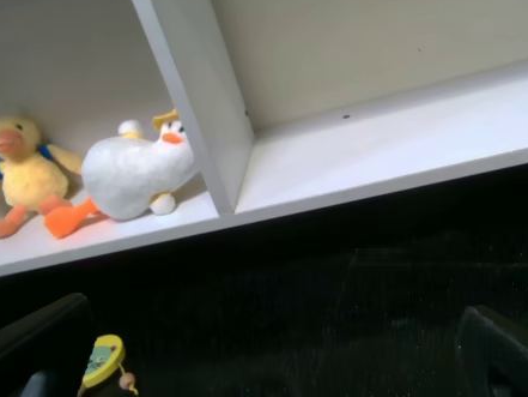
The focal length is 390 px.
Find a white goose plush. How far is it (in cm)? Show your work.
Location: (134, 169)
Edge pixels: (108, 139), (126, 218)
Size in the image = √((126 - 108)² + (218 - 139)²) = 81 px
True size ≈ 7.3 cm
Depth = focal length × true size / size in the image = 390 × 7.3 / 81 = 35.1 cm
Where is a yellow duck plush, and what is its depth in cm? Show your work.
Location: (31, 175)
Edge pixels: (19, 228), (37, 128)
Size in the image = √((37 - 19)² + (228 - 128)²) = 102 px
True size ≈ 11.3 cm
Depth = focal length × true size / size in the image = 390 × 11.3 / 102 = 43.2 cm
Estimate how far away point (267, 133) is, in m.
0.472
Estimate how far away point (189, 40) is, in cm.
30.9
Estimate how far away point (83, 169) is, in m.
0.350
